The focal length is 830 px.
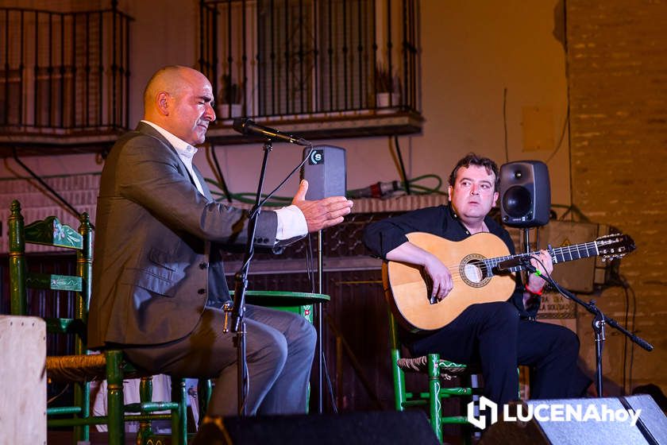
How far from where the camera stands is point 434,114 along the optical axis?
267 inches

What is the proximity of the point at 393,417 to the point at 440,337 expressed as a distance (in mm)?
1844

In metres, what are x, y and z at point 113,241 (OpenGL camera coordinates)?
(-0.75, -0.06, -2.86)

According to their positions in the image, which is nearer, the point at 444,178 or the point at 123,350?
the point at 123,350

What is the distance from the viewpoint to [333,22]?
7152 millimetres

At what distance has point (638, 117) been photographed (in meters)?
6.30

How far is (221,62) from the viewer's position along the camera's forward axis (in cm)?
724

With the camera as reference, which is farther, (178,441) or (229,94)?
(229,94)

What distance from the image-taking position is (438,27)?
682cm

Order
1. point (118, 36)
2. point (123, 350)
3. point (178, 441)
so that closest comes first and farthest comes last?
point (123, 350) < point (178, 441) < point (118, 36)

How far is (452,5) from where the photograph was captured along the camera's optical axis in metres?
6.80

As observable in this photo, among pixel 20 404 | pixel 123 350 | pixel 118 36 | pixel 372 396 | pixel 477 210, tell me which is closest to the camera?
pixel 20 404

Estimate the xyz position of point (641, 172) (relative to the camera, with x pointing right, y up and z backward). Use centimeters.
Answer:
(231, 38, -625)

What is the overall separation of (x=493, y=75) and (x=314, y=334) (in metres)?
4.07

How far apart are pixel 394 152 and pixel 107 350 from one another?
14.0 ft

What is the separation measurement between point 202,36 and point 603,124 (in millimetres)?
3343

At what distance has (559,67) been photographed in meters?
6.56

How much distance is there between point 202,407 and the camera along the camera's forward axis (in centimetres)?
389

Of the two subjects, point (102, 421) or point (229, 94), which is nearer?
point (102, 421)

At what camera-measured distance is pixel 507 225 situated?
4340mm

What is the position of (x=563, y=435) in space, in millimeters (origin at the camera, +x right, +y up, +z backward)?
(623, -575, -2254)

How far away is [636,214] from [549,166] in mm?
735

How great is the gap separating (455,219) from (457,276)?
0.34 meters
